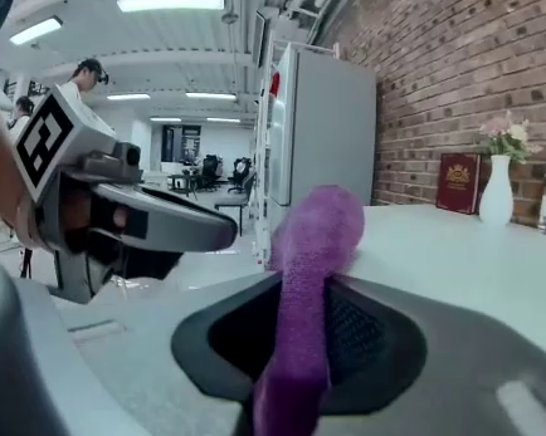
Find the distance between the spot seen at 307,303 and the camera. Answer in m. 0.09
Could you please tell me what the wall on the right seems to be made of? Reddish-brown brick
What depth would a depth sensor at the camera report for the surface at 214,136? Answer in m. 4.17
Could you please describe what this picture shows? A gripper is close to a fuzzy purple object above a white table, with a dark red book and a white vase of flowers by a brick wall, a tall grey cabinet or fridge, and people and office chairs in the background.
i need the depth for the surface at 170,127
Answer in m. 4.02
Camera-to-surface at 186,181 range? Answer in m. 3.63
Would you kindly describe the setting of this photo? It is a bright indoor room that looks like an office or lab, with a white tabletop in the foreground.
